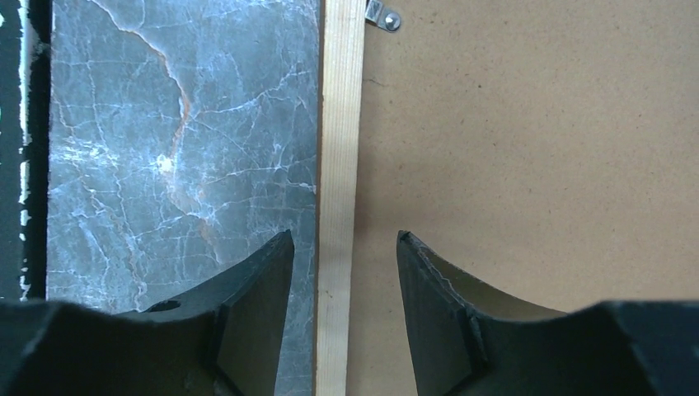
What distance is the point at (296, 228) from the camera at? 16.6 cm
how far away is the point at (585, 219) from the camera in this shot 18.6 cm
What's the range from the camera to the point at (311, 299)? 17.8 cm
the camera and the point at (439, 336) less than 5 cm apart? No
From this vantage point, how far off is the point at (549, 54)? 15.8 cm
